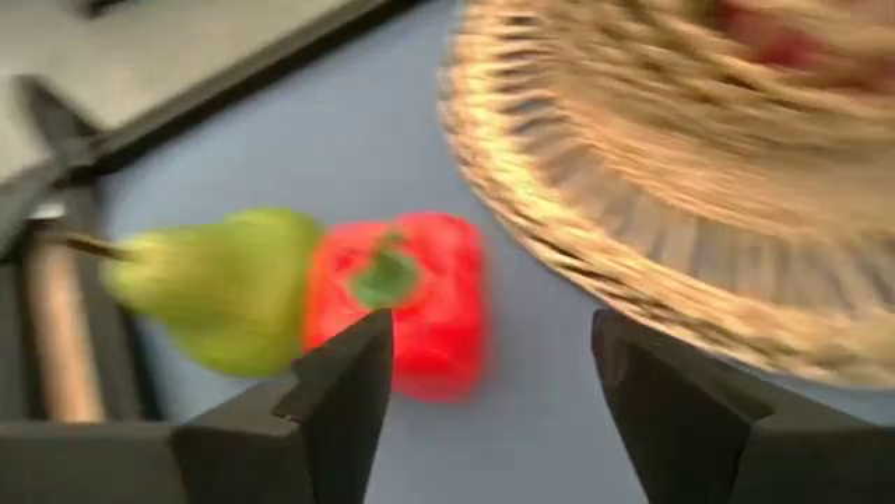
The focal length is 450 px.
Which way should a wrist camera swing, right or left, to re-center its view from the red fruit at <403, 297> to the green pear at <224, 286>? left
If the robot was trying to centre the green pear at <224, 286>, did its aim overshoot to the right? yes
